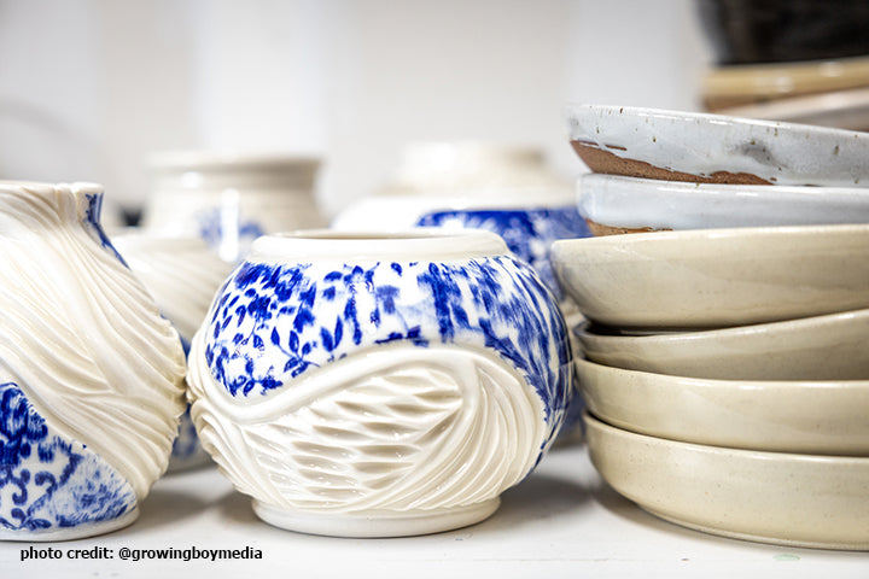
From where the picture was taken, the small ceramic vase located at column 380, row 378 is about 49.2 cm away.
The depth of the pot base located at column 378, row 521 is 51.6 cm.
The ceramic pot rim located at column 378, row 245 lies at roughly 51.1 cm from the camera.
